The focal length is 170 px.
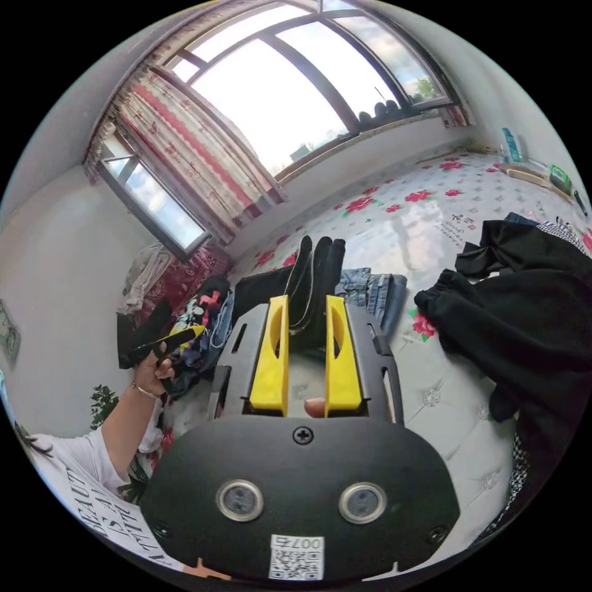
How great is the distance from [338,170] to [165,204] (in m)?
1.71

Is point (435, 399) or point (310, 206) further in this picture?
point (310, 206)

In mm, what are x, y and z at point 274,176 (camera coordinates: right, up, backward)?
(-173, 1051, -1235)

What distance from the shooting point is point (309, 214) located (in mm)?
1311

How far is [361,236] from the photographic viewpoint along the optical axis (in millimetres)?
735

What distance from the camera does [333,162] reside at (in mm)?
1052

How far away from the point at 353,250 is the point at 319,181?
0.86 metres

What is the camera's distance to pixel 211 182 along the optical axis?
1.17m

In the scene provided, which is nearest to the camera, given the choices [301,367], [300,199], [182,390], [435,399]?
[435,399]

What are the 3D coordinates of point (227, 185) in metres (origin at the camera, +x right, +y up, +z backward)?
(-0.558, 0.959, -1.199)

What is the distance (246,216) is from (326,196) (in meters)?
0.70

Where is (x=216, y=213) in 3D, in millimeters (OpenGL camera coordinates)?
(-709, 787, -1358)

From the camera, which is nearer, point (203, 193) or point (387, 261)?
point (387, 261)

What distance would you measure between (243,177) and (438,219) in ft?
4.46

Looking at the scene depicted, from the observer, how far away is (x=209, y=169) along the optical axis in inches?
42.82

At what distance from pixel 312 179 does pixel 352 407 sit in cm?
148.3

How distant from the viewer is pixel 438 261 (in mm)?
415

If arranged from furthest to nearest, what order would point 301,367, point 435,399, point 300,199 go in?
1. point 300,199
2. point 301,367
3. point 435,399

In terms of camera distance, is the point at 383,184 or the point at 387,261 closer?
the point at 387,261

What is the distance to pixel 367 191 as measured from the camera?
3.360ft

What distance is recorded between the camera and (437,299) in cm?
31.9

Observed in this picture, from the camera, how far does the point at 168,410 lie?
0.77 m

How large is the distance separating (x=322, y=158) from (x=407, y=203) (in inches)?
30.41
